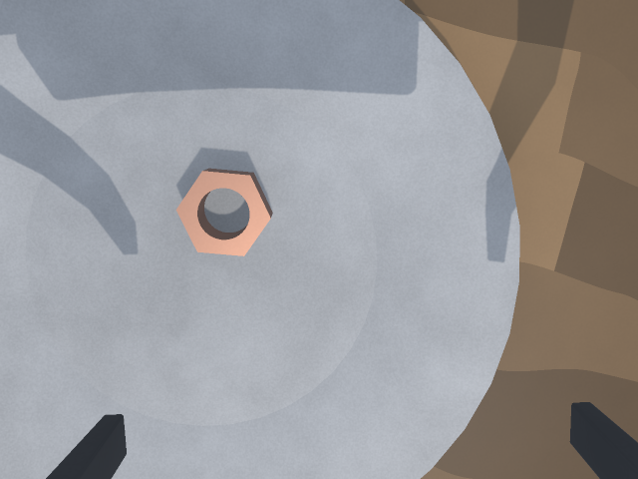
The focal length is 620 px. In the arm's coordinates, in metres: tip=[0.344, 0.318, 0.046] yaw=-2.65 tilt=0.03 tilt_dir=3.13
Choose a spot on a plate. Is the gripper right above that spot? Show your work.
Plate: at (319, 295)
Going straight down, the gripper lands at: (332, 325)
Error right in the image ~ -0.004 m
Error up in the image ~ 0.011 m
Image right, in the arm's axes = (cos(yaw), sin(yaw)) = (cos(-2.65), sin(-2.65)) = (-0.882, -0.472)
Image up, in the arm's axes = (-sin(yaw), cos(yaw)) = (0.472, -0.882)
Move = error right * image right + error up * image up = -0.004 * (-0.882, -0.472) + 0.011 * (0.472, -0.882) = (0.009, -0.008) m
Target = tip + move = (0.344, 0.318) + (0.009, -0.008) = (0.353, 0.310) m
Distance to move = sqrt(0.009**2 + (-0.008)**2) = 0.012 m
Lined up (within 0.02 m)? 0.012 < 0.02, so yes
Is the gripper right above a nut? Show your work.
Nut: at (200, 224)
Going straight down, the gripper lands at: (332, 325)
Error right in the image ~ -0.041 m
Error up in the image ~ 0.039 m
Image right, in the arm's axes = (cos(yaw), sin(yaw)) = (cos(-2.65), sin(-2.65)) = (-0.882, -0.472)
Image up, in the arm's axes = (-sin(yaw), cos(yaw)) = (0.472, -0.882)
Move = error right * image right + error up * image up = -0.041 * (-0.882, -0.472) + 0.039 * (0.472, -0.882) = (0.055, -0.015) m
Target = tip + move = (0.344, 0.318) + (0.055, -0.015) = (0.399, 0.303) m
Distance to move = sqrt(0.055**2 + (-0.015)**2) = 0.057 m
Lined up (within 0.02 m)? 0.057 >= 0.02, so no
